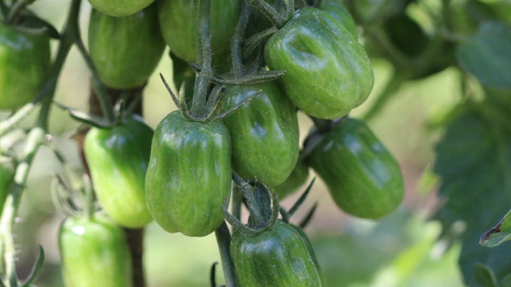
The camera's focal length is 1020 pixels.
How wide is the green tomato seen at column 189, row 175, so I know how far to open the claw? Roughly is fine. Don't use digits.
One inch.
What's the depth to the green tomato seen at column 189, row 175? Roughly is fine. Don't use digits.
Fourteen inches.
